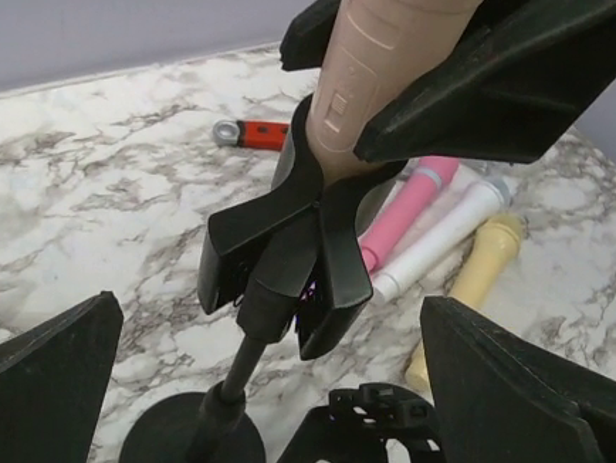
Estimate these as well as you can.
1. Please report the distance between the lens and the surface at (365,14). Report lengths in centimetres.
It's 14.5 cm away.
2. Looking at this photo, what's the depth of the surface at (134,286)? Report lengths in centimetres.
Estimated at 49.3 cm.
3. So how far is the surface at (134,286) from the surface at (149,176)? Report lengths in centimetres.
Approximately 13.1 cm.
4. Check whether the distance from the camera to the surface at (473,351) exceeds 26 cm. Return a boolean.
false
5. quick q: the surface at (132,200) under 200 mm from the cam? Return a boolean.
false
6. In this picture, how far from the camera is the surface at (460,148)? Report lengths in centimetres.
I'd say 18.2 cm.
